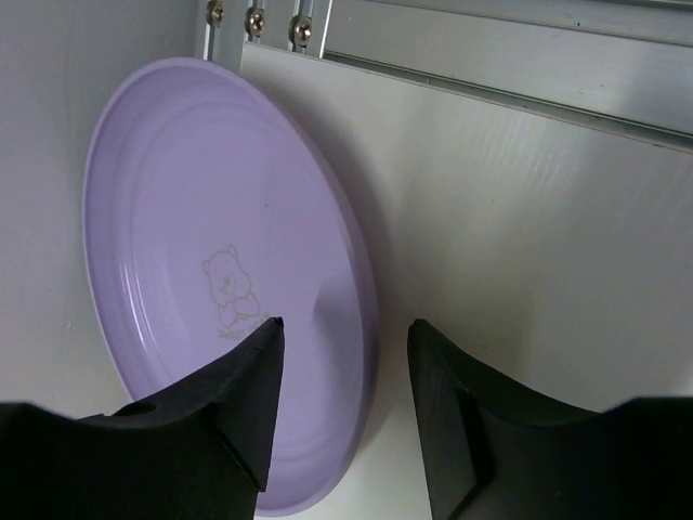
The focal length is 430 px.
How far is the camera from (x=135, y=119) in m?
0.193

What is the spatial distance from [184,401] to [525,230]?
98 mm

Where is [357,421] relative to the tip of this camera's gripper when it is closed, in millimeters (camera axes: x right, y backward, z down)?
(4, -8, 36)

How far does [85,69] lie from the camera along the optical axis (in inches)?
7.50

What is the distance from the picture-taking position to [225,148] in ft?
0.585

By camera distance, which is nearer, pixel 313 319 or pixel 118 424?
pixel 118 424

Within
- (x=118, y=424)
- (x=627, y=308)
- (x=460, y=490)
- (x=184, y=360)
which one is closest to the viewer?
(x=118, y=424)

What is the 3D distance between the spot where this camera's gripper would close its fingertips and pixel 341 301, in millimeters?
14

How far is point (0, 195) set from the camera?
7.32 inches

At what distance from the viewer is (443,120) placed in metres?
0.131

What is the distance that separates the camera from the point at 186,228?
0.688ft

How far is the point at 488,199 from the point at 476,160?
0.040ft

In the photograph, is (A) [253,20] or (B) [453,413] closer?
(B) [453,413]

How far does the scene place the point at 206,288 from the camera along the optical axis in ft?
0.698

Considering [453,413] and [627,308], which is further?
[627,308]

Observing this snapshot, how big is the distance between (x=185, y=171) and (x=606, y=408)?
0.189 meters

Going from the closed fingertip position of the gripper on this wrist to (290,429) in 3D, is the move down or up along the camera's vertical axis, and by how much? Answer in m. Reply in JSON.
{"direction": "down", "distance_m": 0.051}

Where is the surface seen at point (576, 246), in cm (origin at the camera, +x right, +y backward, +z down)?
(6.0, -11.5, -0.5)

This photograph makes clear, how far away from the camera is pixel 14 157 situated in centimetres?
18.4

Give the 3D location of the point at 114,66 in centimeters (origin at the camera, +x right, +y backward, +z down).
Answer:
(-11.3, -19.9, -9.4)

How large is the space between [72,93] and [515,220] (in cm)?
19.8

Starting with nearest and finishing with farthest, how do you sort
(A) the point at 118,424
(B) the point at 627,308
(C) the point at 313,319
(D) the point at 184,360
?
(A) the point at 118,424 < (B) the point at 627,308 < (C) the point at 313,319 < (D) the point at 184,360

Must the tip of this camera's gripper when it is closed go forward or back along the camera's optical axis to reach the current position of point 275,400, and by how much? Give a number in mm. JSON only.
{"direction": "back", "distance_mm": 19}

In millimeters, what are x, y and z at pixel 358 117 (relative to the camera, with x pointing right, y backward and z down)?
(2, -149, -52)

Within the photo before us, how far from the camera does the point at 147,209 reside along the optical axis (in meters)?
0.221

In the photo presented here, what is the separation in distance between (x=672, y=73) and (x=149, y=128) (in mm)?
196
